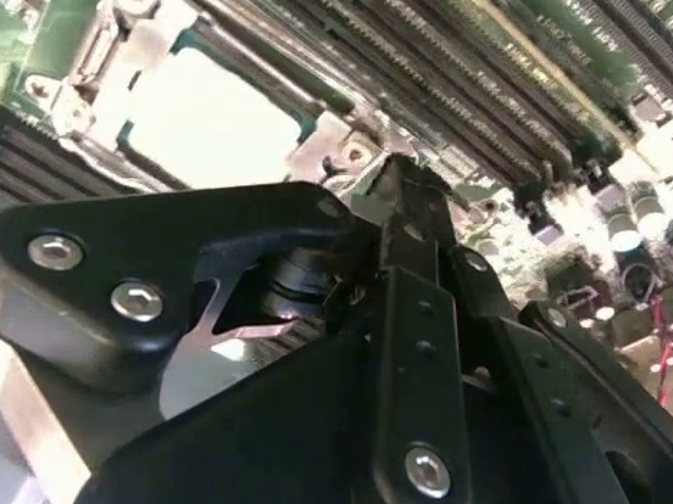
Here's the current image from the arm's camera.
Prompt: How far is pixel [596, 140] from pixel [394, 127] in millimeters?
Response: 54

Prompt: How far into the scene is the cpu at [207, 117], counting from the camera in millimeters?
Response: 159

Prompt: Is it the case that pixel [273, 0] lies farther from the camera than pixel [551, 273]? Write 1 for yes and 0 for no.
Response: 0

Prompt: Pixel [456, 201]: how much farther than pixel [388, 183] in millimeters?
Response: 24

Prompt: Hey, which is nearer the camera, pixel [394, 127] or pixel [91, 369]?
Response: pixel [91, 369]

